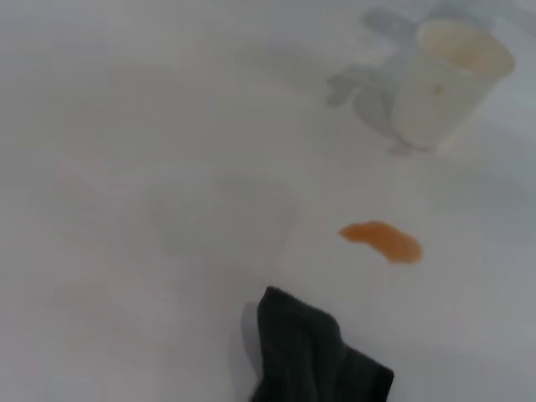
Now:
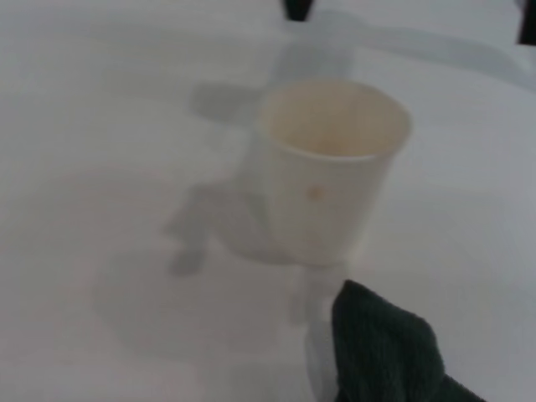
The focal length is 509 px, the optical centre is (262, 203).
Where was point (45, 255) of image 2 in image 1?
[245, 87]
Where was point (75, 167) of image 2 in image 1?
[267, 42]
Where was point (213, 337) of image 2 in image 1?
[336, 163]
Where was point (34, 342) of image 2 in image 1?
[236, 130]
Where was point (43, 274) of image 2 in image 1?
[243, 97]
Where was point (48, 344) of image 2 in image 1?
[243, 133]
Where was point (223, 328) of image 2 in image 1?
[342, 160]
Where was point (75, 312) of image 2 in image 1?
[259, 123]
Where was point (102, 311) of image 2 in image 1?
[274, 128]
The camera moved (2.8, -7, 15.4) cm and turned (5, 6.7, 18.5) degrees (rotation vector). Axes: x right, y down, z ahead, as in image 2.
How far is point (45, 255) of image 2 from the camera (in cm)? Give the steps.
Match in image 1: (245, 87)
Lens distortion: small
With the camera's turn undone = (245, 87) rotated by (-5, -6.7, -18.5) degrees = (158, 152)
Parallax in x = 158 - 45 = 113 px
Pixels from centre = 158 - 262 = -104 px
Depth = (focal length * move right - pixels from centre * move ahead) / parallax = (509 * 2.8 - (-104) * 15.4) / 113 = (1425.2 - (-1601.6)) / 113 = 3026.8 / 113 = 26.8 cm
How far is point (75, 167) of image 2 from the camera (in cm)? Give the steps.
Match in image 1: (267, 42)
Lens distortion: small
With the camera's turn undone = (267, 42) rotated by (-5, -6.7, -18.5) degrees = (165, 104)
Parallax in x = 165 - 75 = 90 px
Pixels from centre = 165 - 262 = -97 px
Depth = (focal length * move right - pixels from centre * move ahead) / parallax = (509 * 2.8 - (-97) * 15.4) / 90 = (1425.2 - (-1493.8)) / 90 = 2919 / 90 = 32.4 cm
